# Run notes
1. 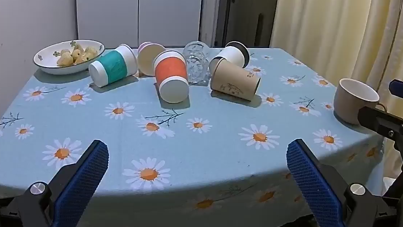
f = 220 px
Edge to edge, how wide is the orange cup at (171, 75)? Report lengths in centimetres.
around 6.2 cm
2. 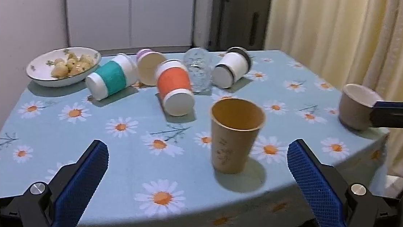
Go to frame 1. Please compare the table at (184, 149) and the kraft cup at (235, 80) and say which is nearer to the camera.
the table
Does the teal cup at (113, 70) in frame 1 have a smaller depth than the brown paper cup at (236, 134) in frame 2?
no
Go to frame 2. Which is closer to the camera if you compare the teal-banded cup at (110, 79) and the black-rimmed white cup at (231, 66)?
the teal-banded cup
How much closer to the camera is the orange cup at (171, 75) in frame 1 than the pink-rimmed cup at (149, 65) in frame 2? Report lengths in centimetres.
7.0 cm
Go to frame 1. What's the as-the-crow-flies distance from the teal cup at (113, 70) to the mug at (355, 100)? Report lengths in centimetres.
around 48.6 cm
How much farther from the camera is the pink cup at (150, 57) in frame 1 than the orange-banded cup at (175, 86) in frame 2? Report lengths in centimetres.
11.2 cm
